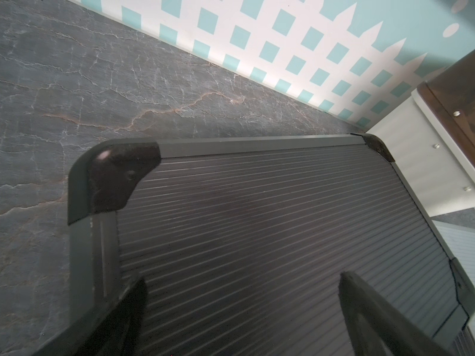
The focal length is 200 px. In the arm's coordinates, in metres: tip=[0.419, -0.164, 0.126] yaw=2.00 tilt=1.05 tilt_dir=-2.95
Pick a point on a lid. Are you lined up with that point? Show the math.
Lid: pixel (473, 97)
Where the gripper would land if it went straight down: (226, 287)
Error right in the image ≈ 0.310 m
Error up in the image ≈ 0.209 m
Image right, in the arm's axes = (cos(yaw), sin(yaw)) = (cos(2.00), sin(2.00)) = (-0.416, 0.909)
Image up, in the arm's axes = (-sin(yaw), cos(yaw)) = (-0.909, -0.416)
Move = error right × image right + error up × image up = 0.310 × (-0.416, 0.909) + 0.209 × (-0.909, -0.416) = (-0.319, 0.195) m
Target = tip + move = (0.419, -0.164) + (-0.319, 0.195) = (0.100, 0.031) m
Distance to move = √((-0.319)² + 0.195²) = 0.374 m
Lined up (within 0.02 m)? 0.374 ≥ 0.02, so no
